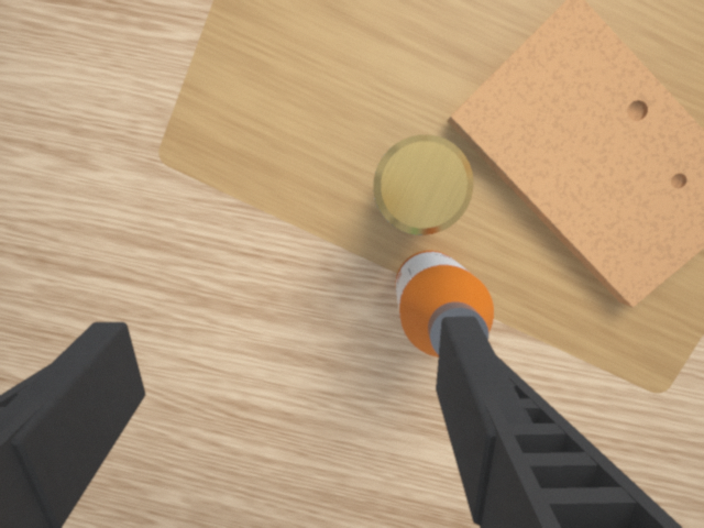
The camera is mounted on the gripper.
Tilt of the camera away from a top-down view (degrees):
9
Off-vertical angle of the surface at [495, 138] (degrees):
90
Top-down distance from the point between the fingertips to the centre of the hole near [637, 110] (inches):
9.2
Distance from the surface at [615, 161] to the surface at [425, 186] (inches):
7.6
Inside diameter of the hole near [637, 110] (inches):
0.6
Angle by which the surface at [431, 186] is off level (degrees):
0
